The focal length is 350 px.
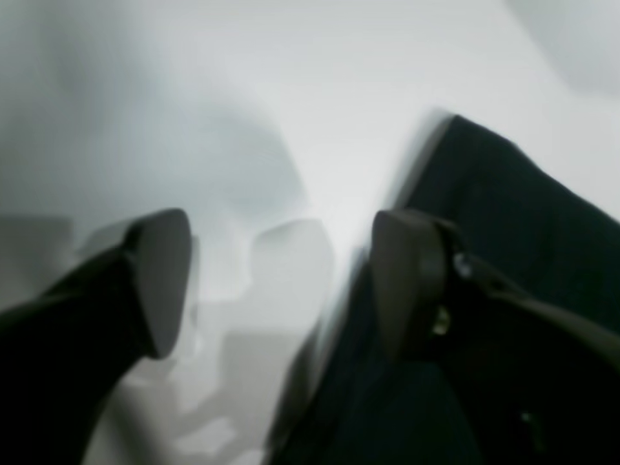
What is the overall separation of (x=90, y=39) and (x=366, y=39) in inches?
4.69

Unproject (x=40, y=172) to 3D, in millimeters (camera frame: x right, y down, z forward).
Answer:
(-106, -24, 130)

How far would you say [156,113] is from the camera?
14.1cm

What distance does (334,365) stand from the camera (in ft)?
0.484

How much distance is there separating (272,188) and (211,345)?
69 mm

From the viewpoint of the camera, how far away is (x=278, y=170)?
149mm

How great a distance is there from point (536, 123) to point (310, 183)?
0.116 m

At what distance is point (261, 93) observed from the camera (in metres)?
0.151

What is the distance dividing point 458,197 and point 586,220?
2.73 inches

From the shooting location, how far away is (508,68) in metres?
0.176

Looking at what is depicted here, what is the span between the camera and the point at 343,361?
14.8 centimetres

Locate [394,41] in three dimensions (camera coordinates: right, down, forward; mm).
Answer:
(39, -88, 166)

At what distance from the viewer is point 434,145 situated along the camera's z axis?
164 mm

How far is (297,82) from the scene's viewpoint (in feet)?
0.507

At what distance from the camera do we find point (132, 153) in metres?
0.138

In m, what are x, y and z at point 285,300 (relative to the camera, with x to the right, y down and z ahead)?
(-0.010, 0.028, 0.146)

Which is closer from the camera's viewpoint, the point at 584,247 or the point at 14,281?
the point at 14,281

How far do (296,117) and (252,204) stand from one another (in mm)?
43

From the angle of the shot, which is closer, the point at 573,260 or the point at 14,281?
the point at 14,281

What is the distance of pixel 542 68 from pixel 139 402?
0.238m
